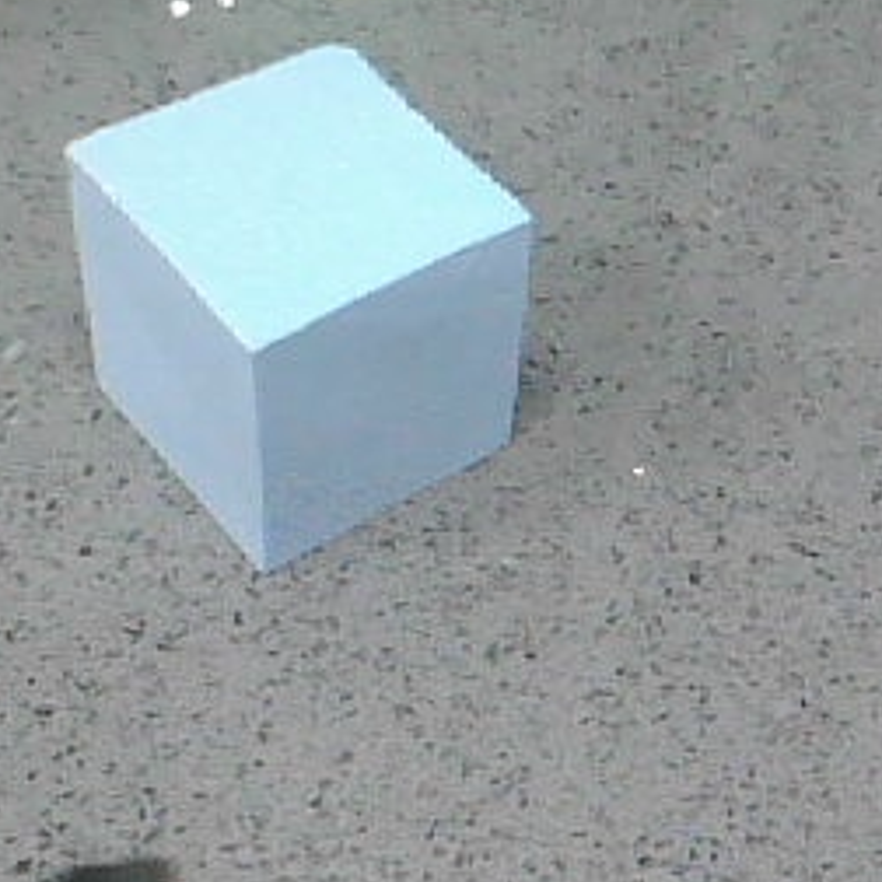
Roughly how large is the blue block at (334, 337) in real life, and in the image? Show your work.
Physical size ~ 8.2 cm
Endpoints: (206, 94), (415, 490)
Apparent size = sqrt((415 - 206)**2 + (490 - 94)**2) = 448 px
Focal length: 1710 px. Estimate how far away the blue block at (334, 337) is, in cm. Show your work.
Depth = focal length * physical size / apparent size = 1710 * 8.2 / 448 = 31.3 cm
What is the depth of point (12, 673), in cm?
30.3
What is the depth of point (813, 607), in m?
0.332
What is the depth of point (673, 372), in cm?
36.6
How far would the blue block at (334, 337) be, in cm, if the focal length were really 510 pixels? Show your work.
Depth = focal length * physical size / apparent size = 510 * 8.2 / 448 = 9.3 cm
